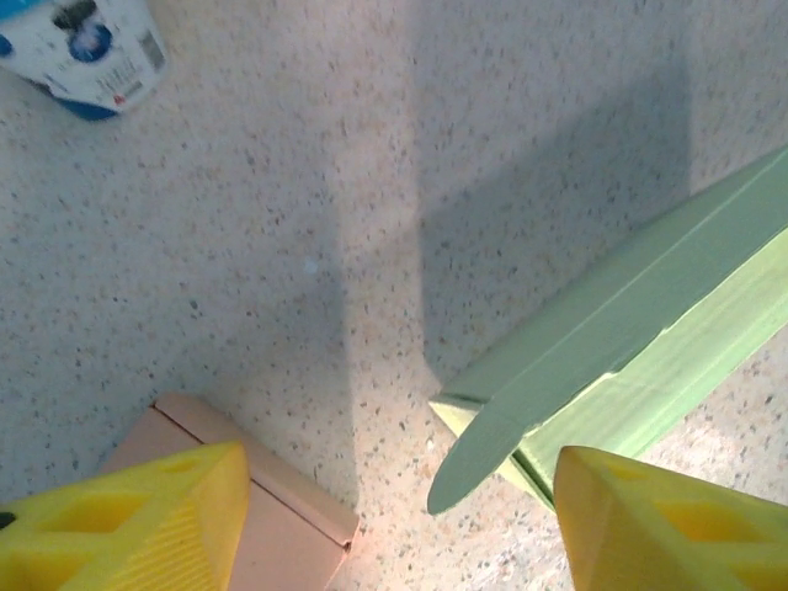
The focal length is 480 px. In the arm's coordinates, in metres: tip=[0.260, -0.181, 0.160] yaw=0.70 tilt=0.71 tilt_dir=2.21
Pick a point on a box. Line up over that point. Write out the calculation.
Box: pixel (299, 532)
Spot straight below the gripper: (388, 434)
Error right in the picture ≈ -0.035 m
Error up in the picture ≈ -0.036 m
Picture right, in the arm's axes = (cos(yaw), sin(yaw)) = (cos(0.70), sin(0.70)) = (0.765, 0.644)
Picture up, in the arm's axes = (-sin(yaw), cos(yaw)) = (-0.644, 0.765)
Move = error right × picture right + error up × picture up = -0.035 × (0.765, 0.644) + (-0.036) × (-0.644, 0.765) = (-0.004, -0.050) m
Goal = tip + move = (0.260, -0.181) + (-0.004, -0.050) = (0.256, -0.231) m
Distance to move = √((-0.004)² + (-0.050)²) = 0.050 m
Lined up before moving (within 0.02 m)? 0.050 ≥ 0.02, so no
